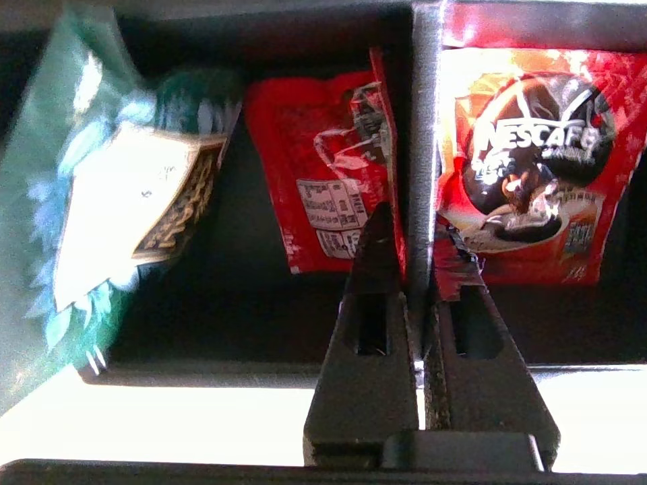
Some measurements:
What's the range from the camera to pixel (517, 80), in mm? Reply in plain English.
Pixel (517, 80) is at a depth of 148 mm.
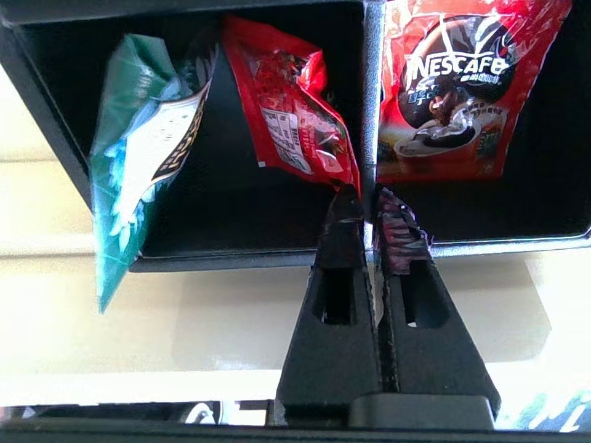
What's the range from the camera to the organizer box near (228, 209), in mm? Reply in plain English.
The organizer box near (228, 209) is at a depth of 183 mm.
